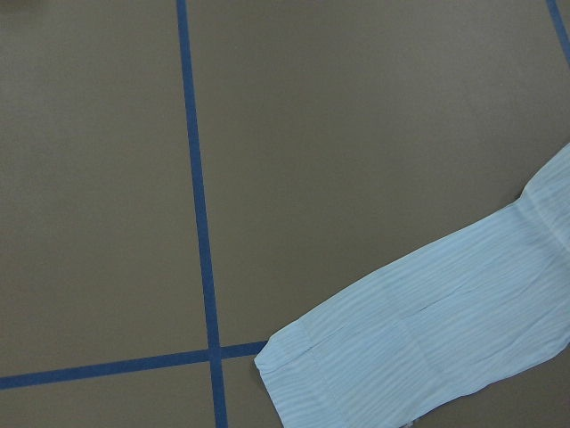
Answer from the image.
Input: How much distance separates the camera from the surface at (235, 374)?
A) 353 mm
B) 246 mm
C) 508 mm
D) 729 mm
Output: A
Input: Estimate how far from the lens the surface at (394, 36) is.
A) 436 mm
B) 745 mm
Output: A
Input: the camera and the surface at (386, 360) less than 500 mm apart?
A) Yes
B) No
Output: A
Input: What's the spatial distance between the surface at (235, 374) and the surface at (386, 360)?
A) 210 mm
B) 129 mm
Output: B
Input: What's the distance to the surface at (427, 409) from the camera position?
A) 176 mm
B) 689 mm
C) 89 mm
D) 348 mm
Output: D
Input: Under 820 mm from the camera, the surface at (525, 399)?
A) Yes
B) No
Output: A
